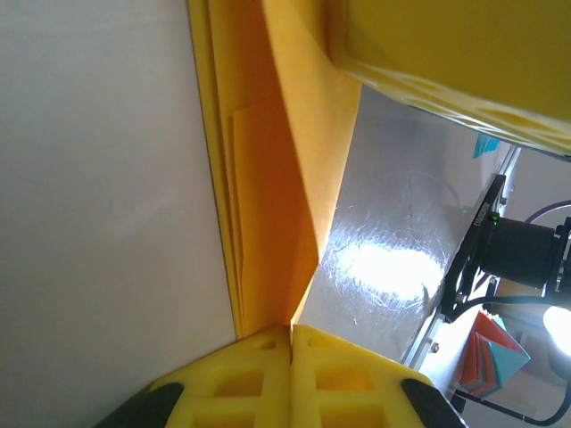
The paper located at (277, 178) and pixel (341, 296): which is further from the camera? Pixel (341, 296).
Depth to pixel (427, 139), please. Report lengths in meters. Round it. 0.16 m from the camera.
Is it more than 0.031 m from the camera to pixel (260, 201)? yes
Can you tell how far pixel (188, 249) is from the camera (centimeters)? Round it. Roughly 6 cm.
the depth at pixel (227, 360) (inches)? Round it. Maybe 3 in.
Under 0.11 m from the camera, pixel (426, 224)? no
